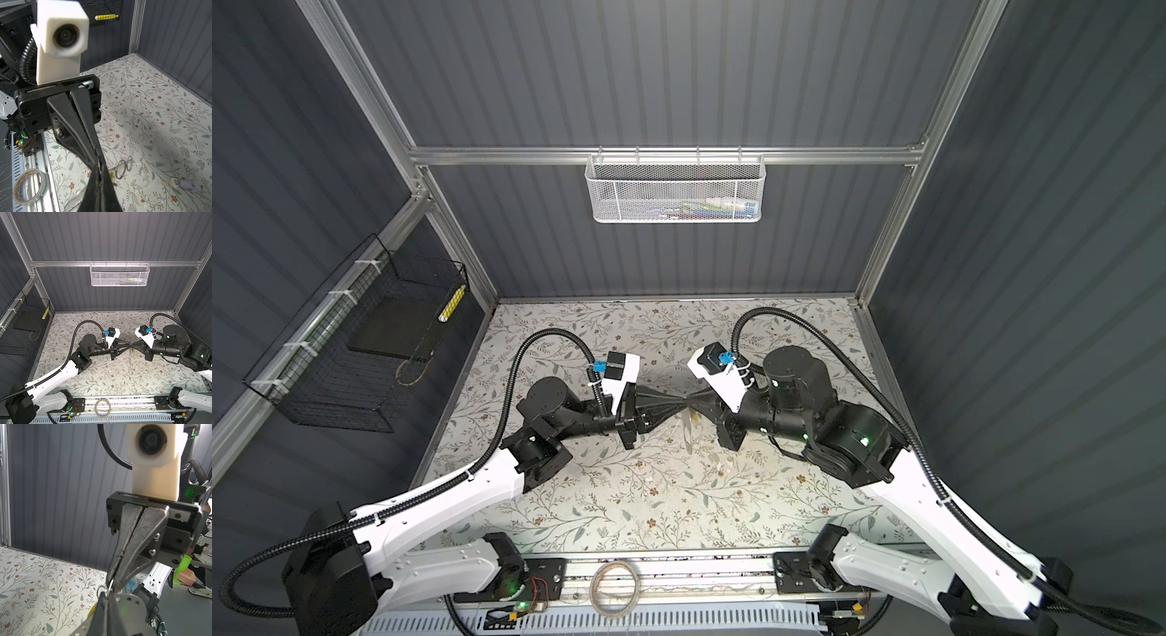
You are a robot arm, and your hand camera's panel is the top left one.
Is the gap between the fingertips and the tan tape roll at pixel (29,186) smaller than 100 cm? yep
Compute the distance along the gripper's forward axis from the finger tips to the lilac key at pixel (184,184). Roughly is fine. ~17 cm
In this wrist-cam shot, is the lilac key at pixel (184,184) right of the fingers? yep
